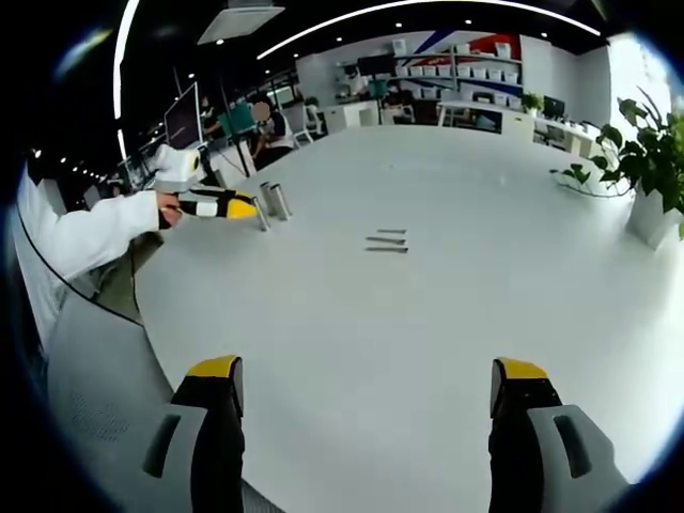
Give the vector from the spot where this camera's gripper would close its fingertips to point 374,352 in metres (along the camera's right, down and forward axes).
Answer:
(0.012, 0.017, 0.060)

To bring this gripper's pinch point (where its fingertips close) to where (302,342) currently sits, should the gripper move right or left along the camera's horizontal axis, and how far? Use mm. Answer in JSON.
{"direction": "left", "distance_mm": 55}

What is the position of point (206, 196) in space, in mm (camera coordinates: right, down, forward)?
(-233, -101, 285)

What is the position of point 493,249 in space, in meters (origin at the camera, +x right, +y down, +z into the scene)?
(0.173, -0.015, 0.250)

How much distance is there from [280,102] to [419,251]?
19.314 ft

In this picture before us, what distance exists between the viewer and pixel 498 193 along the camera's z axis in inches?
13.72

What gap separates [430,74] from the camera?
3602 mm

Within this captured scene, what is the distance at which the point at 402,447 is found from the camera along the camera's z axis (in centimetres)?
12.1

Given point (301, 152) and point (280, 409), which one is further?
point (301, 152)

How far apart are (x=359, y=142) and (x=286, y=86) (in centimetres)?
530.1

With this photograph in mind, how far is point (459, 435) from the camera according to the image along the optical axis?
0.385ft

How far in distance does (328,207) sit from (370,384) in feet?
1.00

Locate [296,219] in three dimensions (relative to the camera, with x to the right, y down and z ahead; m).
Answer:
(-0.104, -0.072, 0.380)

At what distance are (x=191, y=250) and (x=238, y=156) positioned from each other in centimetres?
196.3

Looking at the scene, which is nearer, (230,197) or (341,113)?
(230,197)

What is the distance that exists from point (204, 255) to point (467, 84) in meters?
5.53

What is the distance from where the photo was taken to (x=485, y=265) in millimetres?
234

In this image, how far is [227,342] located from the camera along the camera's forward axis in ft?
0.69

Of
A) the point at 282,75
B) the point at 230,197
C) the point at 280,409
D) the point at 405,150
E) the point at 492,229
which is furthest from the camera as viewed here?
the point at 282,75

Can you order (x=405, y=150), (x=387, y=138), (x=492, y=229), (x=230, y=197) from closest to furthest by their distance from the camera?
1. (x=492, y=229)
2. (x=230, y=197)
3. (x=405, y=150)
4. (x=387, y=138)

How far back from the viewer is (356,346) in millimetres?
193

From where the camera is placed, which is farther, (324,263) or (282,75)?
(282,75)

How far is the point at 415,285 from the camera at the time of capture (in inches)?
9.16

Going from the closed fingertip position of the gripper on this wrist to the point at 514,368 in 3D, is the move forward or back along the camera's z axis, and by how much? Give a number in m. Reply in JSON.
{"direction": "back", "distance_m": 0.062}

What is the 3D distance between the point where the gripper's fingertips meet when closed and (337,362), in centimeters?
6.7

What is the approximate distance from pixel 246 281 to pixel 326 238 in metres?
0.13

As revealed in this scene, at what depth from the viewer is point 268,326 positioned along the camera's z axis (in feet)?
0.73
